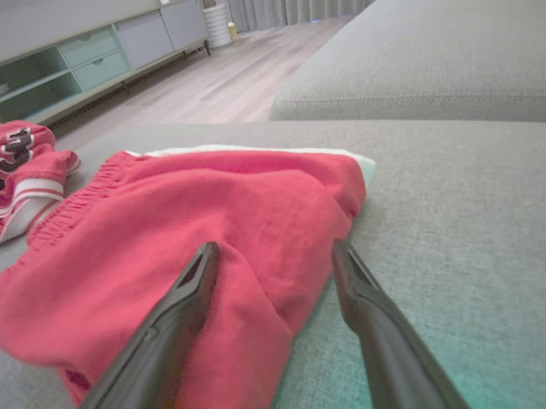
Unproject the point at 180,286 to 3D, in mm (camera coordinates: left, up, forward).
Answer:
(29, -26, 85)

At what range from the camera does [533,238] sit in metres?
0.124

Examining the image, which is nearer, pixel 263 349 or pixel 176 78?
pixel 263 349

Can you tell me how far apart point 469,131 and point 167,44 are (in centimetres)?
276.0

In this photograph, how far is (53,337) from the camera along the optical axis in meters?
0.091

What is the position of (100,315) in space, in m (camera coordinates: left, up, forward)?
(0.061, -0.039, 0.095)

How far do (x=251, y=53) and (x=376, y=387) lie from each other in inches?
112.89

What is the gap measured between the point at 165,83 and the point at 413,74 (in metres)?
2.352

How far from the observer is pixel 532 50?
37.6 centimetres

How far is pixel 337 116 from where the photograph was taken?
450 millimetres

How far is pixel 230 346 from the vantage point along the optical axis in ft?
0.277

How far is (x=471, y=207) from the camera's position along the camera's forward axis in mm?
147

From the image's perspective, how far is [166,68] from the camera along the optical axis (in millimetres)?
2858

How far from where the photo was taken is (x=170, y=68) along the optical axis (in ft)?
9.210

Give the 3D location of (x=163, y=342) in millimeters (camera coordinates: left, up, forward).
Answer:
(27, -34, 66)

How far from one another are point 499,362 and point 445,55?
0.459m

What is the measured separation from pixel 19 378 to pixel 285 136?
0.258 m

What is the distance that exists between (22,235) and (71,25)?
2580mm

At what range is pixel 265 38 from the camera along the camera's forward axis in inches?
117.44

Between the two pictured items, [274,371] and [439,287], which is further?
[439,287]

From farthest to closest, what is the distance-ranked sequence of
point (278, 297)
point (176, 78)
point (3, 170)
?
point (176, 78), point (3, 170), point (278, 297)

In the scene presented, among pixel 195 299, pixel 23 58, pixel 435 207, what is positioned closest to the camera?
pixel 195 299

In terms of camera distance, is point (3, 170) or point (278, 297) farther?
point (3, 170)
